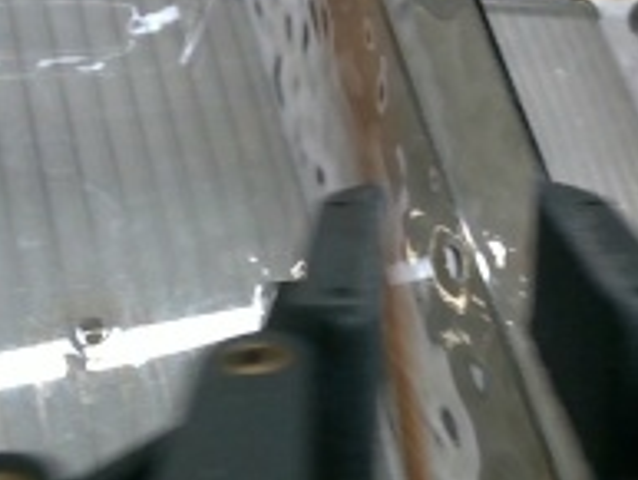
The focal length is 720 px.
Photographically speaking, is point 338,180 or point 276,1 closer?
point 338,180

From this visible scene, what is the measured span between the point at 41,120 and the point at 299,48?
0.082 meters

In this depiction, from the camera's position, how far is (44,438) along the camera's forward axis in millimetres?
193

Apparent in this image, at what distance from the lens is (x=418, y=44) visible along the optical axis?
22.6cm

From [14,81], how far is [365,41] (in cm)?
10.8

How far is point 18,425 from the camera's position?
192mm

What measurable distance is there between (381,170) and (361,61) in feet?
0.106

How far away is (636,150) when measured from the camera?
1.049 ft

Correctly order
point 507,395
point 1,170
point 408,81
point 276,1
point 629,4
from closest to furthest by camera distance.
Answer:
1. point 507,395
2. point 408,81
3. point 1,170
4. point 276,1
5. point 629,4

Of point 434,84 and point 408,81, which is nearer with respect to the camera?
point 408,81

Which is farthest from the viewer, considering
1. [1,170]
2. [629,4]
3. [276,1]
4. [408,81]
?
[629,4]

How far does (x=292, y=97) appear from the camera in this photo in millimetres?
242

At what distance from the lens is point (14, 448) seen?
0.190 metres

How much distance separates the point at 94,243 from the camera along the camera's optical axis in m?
0.216

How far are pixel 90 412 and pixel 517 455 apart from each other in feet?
0.363

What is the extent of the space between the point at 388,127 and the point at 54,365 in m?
0.109

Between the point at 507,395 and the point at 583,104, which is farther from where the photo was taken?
the point at 583,104

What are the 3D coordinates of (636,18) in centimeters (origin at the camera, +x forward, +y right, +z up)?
(34.5, 16.3, 11.3)

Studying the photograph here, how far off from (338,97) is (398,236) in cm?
4.9

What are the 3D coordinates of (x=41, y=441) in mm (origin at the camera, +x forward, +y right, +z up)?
(193, -69, -50)

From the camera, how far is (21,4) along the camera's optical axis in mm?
235

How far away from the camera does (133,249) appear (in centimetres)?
21.9

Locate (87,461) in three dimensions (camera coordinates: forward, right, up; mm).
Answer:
(195, -58, -56)
